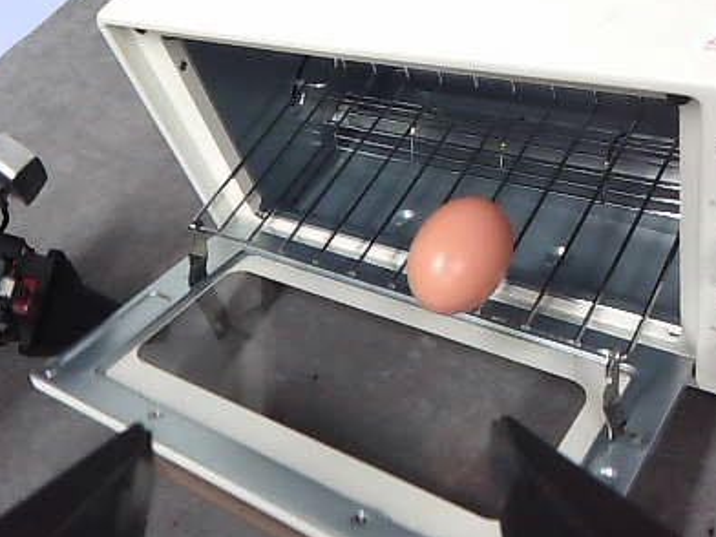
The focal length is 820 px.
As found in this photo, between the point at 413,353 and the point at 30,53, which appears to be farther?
the point at 30,53

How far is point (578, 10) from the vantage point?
1.008ft

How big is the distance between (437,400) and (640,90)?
8.78 inches

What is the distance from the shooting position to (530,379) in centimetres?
44.6

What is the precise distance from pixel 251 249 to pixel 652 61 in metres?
0.301

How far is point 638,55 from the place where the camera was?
0.923ft

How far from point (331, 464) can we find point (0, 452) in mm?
252

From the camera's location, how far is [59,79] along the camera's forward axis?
0.794 m

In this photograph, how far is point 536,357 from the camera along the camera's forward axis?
429 millimetres

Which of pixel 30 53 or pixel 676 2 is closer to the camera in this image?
pixel 676 2

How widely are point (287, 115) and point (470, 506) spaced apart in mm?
265

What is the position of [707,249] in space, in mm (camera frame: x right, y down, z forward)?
(131, -7, 317)

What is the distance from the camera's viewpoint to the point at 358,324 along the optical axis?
0.500m

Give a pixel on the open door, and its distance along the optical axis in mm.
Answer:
(324, 497), 358 mm

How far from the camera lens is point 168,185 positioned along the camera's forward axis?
2.099ft

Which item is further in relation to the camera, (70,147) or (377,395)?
(70,147)

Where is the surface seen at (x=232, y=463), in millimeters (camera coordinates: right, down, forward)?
(-57, 89, 377)

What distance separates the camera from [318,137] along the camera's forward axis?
55.0 centimetres
